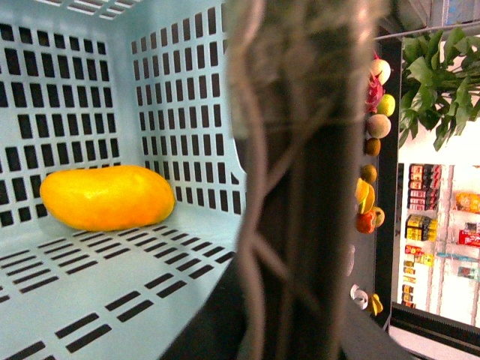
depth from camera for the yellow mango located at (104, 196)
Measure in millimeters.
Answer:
Approximately 276mm.
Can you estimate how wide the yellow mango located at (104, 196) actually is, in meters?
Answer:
Around 0.061m, I'd say.
